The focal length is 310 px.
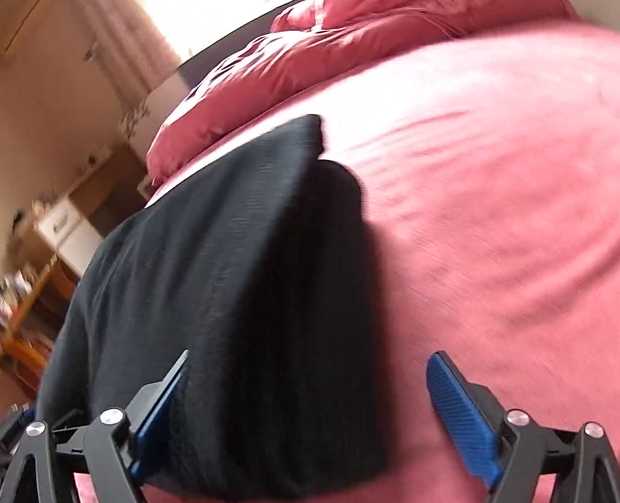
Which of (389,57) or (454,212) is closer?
(454,212)

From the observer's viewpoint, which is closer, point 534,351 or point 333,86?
point 534,351

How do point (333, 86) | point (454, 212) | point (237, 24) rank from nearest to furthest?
point (454, 212) < point (333, 86) < point (237, 24)

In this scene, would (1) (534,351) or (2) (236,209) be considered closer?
(1) (534,351)

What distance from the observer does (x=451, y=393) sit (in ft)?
0.273

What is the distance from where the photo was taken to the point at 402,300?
0.142m

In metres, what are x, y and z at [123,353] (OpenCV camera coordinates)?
(-0.108, 0.057, 0.146)

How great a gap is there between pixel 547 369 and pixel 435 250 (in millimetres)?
87

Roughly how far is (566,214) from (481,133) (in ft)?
0.406

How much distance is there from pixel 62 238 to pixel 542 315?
1673mm

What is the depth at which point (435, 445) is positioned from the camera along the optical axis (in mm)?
87

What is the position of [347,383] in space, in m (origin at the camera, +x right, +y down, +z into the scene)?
(0.014, 0.049, 0.105)

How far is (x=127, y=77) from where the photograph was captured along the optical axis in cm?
138.0

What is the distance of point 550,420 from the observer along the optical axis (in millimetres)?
69

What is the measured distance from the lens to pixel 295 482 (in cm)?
8.7

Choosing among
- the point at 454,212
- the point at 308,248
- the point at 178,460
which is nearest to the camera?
the point at 178,460

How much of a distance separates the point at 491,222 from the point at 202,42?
1863 mm

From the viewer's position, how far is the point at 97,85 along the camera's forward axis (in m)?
1.443

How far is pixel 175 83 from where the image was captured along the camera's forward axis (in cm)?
140.7

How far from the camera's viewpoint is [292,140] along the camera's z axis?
16.1 cm

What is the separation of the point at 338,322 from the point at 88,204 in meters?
1.877

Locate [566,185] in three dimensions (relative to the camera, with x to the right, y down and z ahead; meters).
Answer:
(0.157, -0.045, 0.136)

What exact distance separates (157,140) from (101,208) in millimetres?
1223
